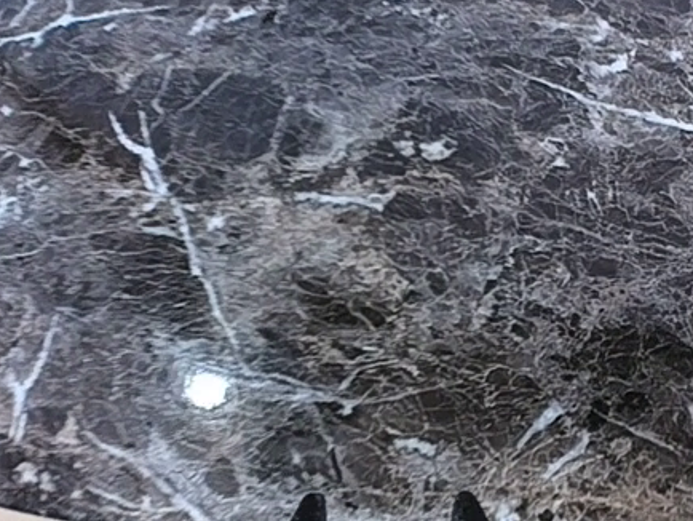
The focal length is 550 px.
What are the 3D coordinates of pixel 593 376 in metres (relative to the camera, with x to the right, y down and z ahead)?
(0.096, 0.046, 0.196)

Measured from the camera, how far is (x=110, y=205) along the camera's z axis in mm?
274

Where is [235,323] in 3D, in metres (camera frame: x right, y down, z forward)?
(-0.048, 0.027, 0.235)

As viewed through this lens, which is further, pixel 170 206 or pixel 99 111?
pixel 99 111

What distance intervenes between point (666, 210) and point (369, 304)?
0.138m

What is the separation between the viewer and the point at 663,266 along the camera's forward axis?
0.204m

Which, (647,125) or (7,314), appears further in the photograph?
(7,314)

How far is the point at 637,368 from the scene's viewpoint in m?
0.193

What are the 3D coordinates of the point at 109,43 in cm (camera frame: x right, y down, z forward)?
(-16.2, -14.3, 32.7)

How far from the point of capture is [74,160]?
0.293 m

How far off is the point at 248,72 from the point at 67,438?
21.2cm

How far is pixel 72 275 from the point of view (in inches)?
10.36

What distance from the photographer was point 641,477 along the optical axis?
0.582ft

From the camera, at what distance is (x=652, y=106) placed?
0.232 metres

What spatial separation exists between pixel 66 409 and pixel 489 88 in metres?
0.259

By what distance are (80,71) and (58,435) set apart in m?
0.231

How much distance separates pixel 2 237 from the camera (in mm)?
286

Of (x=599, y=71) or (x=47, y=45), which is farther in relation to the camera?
(x=47, y=45)

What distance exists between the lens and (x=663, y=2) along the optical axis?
25.3 centimetres

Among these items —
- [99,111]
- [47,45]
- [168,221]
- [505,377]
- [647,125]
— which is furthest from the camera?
[47,45]

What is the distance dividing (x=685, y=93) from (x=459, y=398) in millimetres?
189

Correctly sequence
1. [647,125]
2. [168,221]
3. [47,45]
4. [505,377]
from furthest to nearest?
[47,45], [168,221], [647,125], [505,377]

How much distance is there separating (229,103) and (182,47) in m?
0.064
